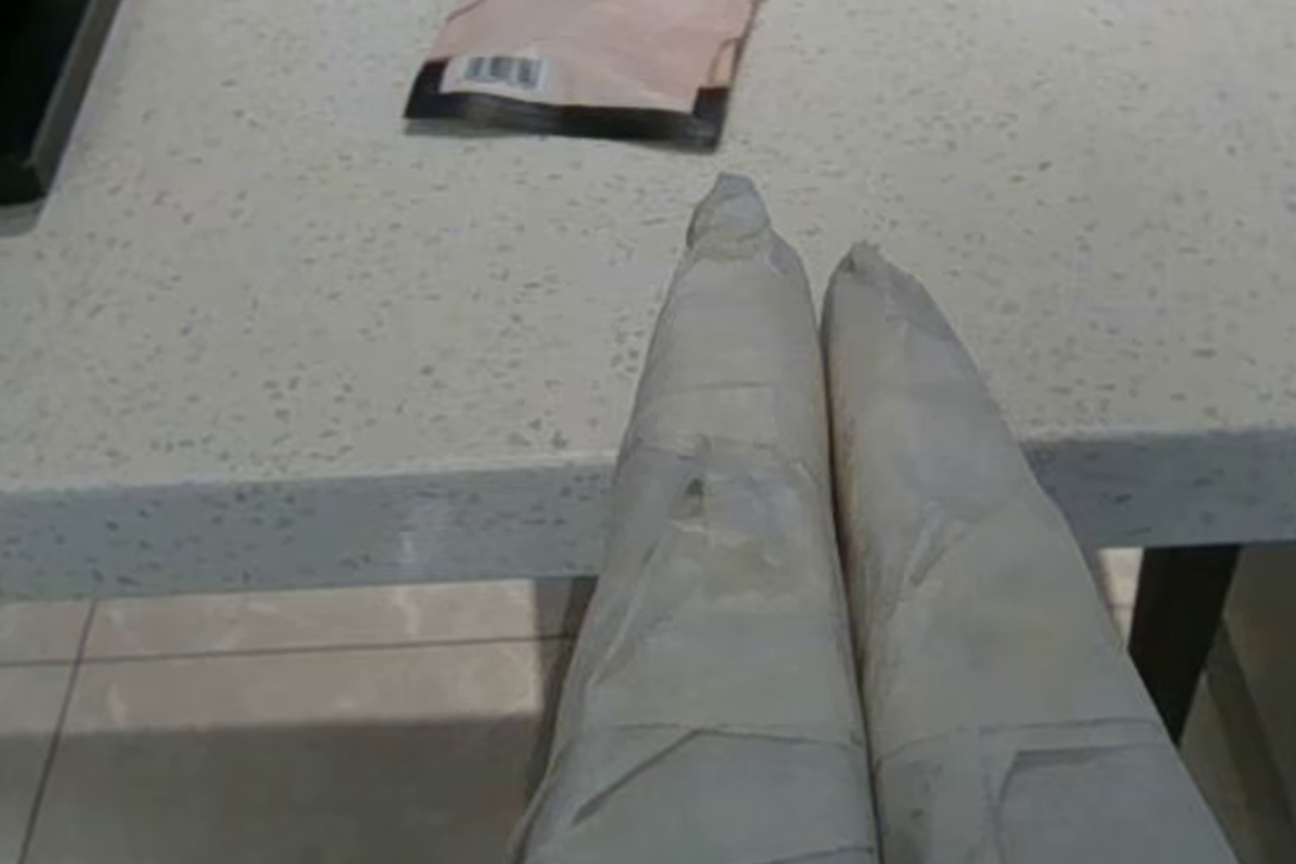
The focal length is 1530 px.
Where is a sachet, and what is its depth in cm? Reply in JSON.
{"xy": [585, 53], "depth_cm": 44.6}
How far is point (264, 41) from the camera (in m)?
0.463
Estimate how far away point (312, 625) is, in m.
1.395
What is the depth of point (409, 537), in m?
0.342
